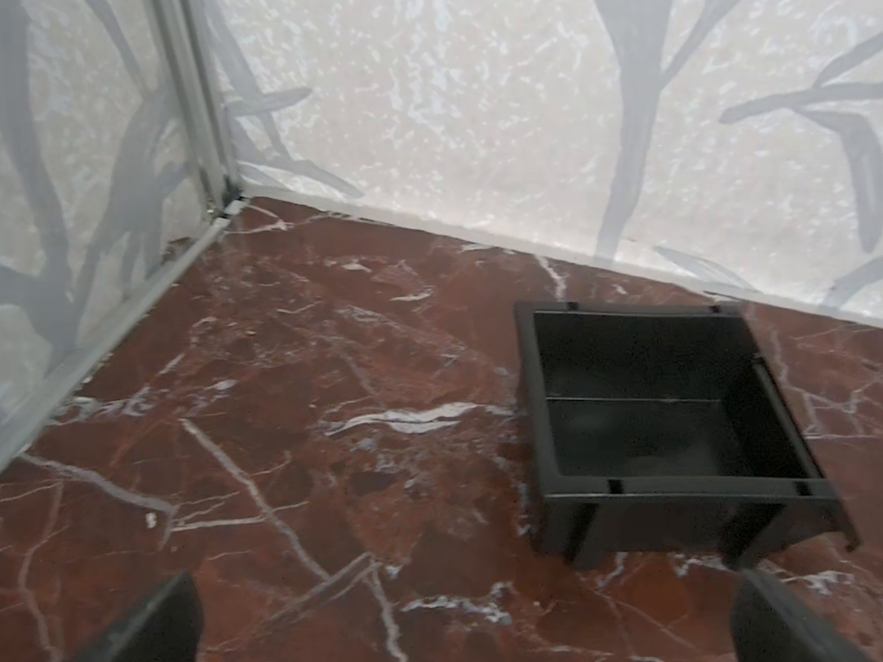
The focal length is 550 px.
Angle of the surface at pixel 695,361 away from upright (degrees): 0
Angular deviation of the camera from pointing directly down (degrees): 44
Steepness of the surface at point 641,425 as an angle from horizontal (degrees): 3
